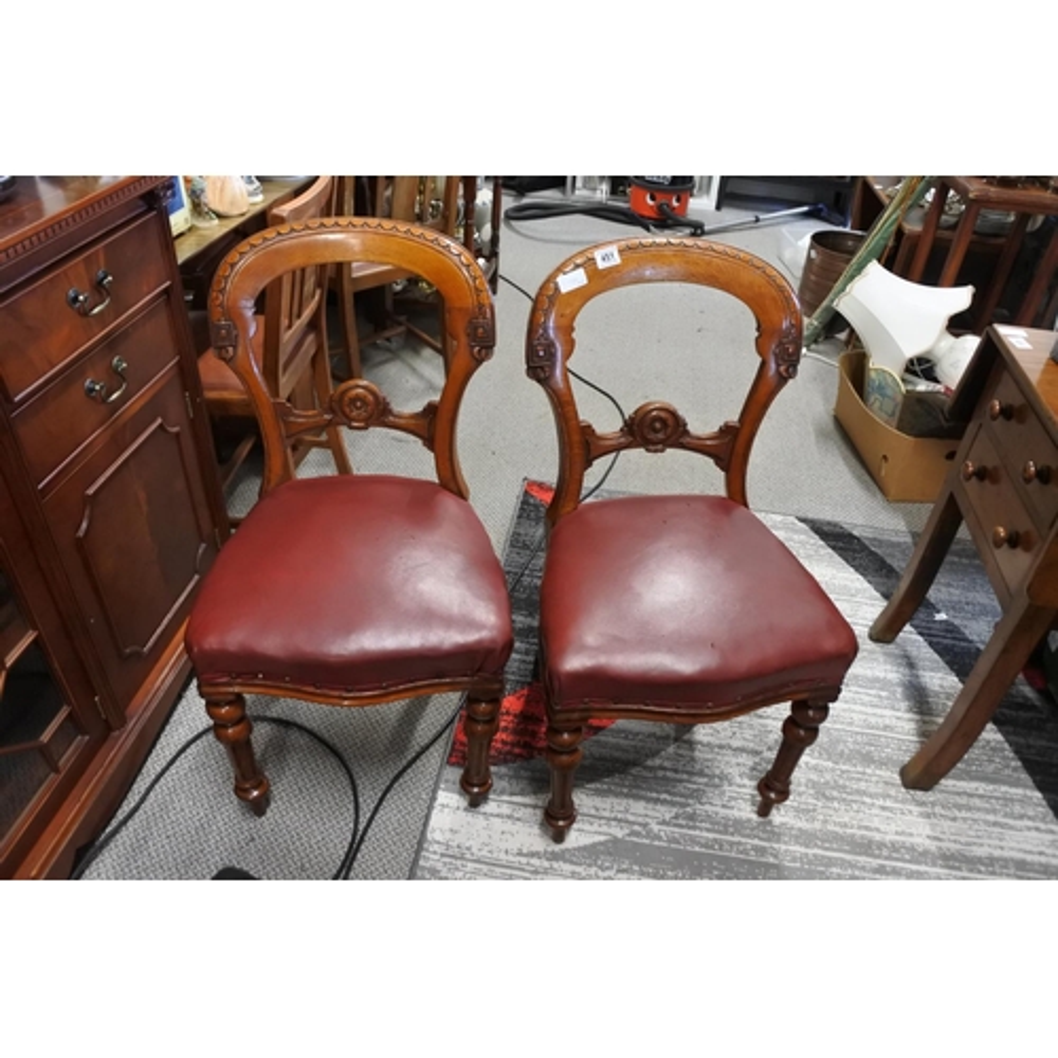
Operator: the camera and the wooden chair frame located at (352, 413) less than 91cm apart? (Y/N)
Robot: N
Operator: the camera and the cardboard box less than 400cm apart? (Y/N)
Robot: Y
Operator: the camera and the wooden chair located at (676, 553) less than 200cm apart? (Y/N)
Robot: Y
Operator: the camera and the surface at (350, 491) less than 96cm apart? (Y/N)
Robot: N
